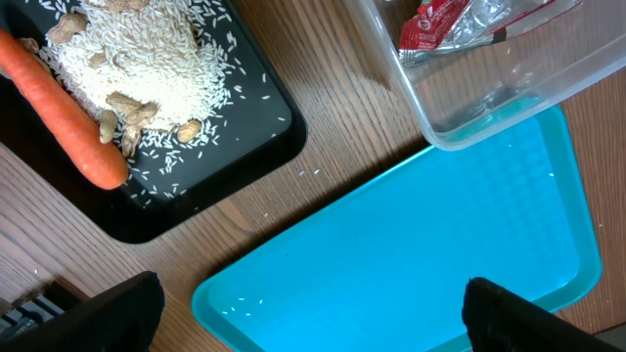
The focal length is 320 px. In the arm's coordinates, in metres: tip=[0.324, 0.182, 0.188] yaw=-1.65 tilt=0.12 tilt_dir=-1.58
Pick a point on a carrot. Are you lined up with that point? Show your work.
Carrot: at (59, 108)
Going straight down, the gripper lands at: (286, 117)
Error right in the picture ≈ -0.164 m
Error up in the picture ≈ 0.016 m
Picture right, in the arm's axes = (cos(yaw), sin(yaw)) = (cos(-1.65), sin(-1.65)) = (-0.079, -0.997)
Picture up, in the arm's axes = (-sin(yaw), cos(yaw)) = (0.997, -0.079)
Move = error right × picture right + error up × picture up = -0.164 × (-0.079, -0.997) + 0.016 × (0.997, -0.079) = (0.029, 0.162) m
Target = tip + move = (0.324, 0.182) + (0.029, 0.162) = (0.353, 0.344) m
Length of the move = √(0.029² + 0.162²) = 0.165 m
Lined up (within 0.02 m)? 0.165 ≥ 0.02, so no
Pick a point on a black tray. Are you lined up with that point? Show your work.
Black tray: at (216, 176)
Going straight down, the gripper lands at: (286, 117)
Error right in the picture ≈ -0.064 m
Error up in the picture ≈ -0.053 m
Picture right, in the arm's axes = (cos(yaw), sin(yaw)) = (cos(-1.65), sin(-1.65)) = (-0.079, -0.997)
Picture up, in the arm's axes = (-sin(yaw), cos(yaw)) = (0.997, -0.079)
Move = error right × picture right + error up × picture up = -0.064 × (-0.079, -0.997) + (-0.053) × (0.997, -0.079) = (-0.048, 0.068) m
Target = tip + move = (0.324, 0.182) + (-0.048, 0.068) = (0.276, 0.250) m
Length of the move = √((-0.048)² + 0.068²) = 0.083 m
Lined up (within 0.02 m)? 0.083 ≥ 0.02, so no
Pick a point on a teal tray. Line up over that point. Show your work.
Teal tray: at (421, 243)
Going straight down, the gripper lands at: (286, 117)
Error right in the picture ≈ 0.143 m
Error up in the picture ≈ -0.144 m
Picture right, in the arm's axes = (cos(yaw), sin(yaw)) = (cos(-1.65), sin(-1.65)) = (-0.079, -0.997)
Picture up, in the arm's axes = (-sin(yaw), cos(yaw)) = (0.997, -0.079)
Move = error right × picture right + error up × picture up = 0.143 × (-0.079, -0.997) + (-0.144) × (0.997, -0.079) = (-0.155, -0.131) m
Target = tip + move = (0.324, 0.182) + (-0.155, -0.131) = (0.169, 0.051) m
Length of the move = √((-0.155)² + (-0.131)²) = 0.203 m
Lined up to begin with (within 0.02 m)? 0.203 ≥ 0.02, so no
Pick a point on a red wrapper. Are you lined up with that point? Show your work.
Red wrapper: at (429, 23)
Going straight down, the gripper lands at: (286, 117)
Error right in the picture ≈ 0.094 m
Error up in the picture ≈ 0.073 m
Picture right, in the arm's axes = (cos(yaw), sin(yaw)) = (cos(-1.65), sin(-1.65)) = (-0.079, -0.997)
Picture up, in the arm's axes = (-sin(yaw), cos(yaw)) = (0.997, -0.079)
Move = error right × picture right + error up × picture up = 0.094 × (-0.079, -0.997) + 0.073 × (0.997, -0.079) = (0.065, -0.099) m
Target = tip + move = (0.324, 0.182) + (0.065, -0.099) = (0.389, 0.083) m
Length of the move = √(0.065² + (-0.099)²) = 0.118 m
Lined up (within 0.02 m)? 0.118 ≥ 0.02, so no
